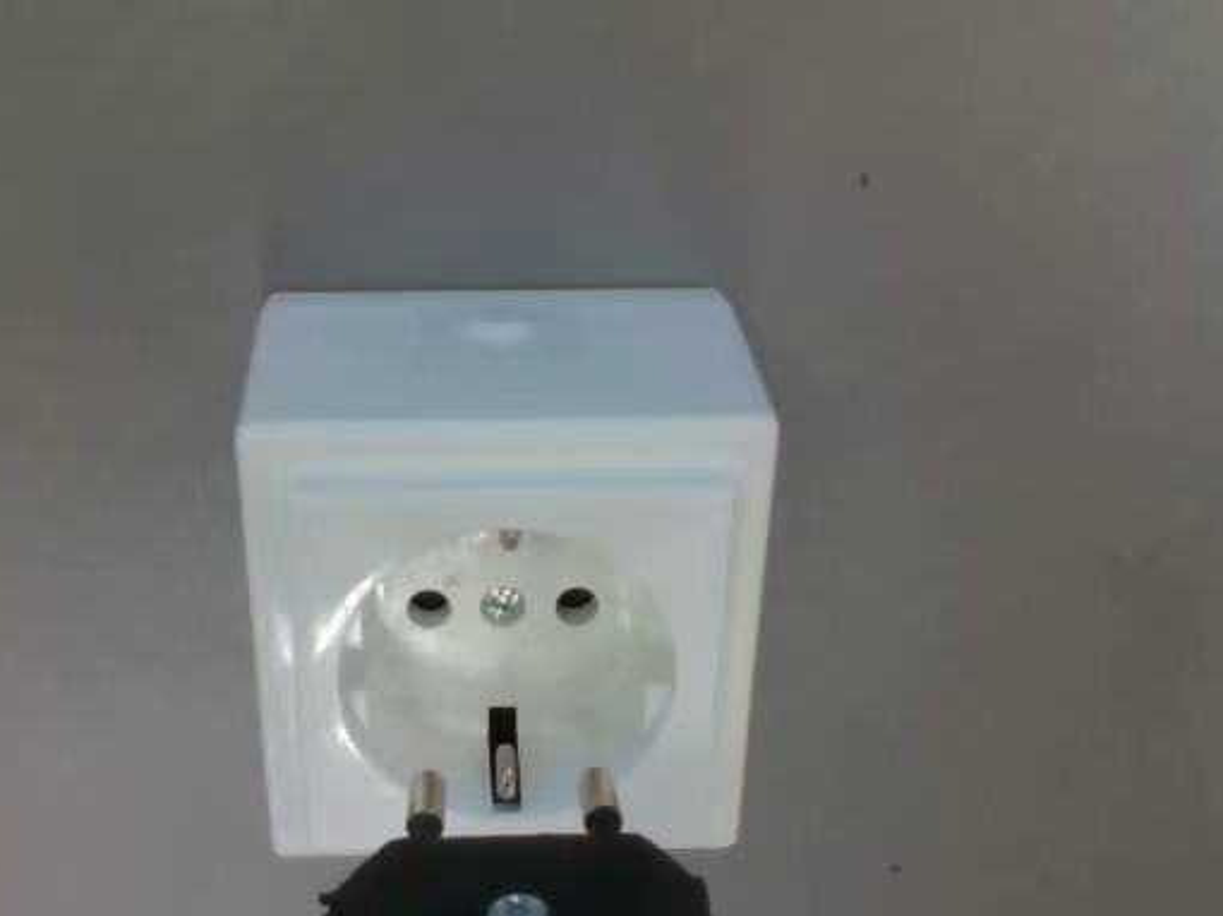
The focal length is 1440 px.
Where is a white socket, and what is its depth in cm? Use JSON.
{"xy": [509, 490], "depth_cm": 16.0}
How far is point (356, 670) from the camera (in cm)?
17.4
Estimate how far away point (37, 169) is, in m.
0.191
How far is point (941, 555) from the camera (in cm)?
22.4
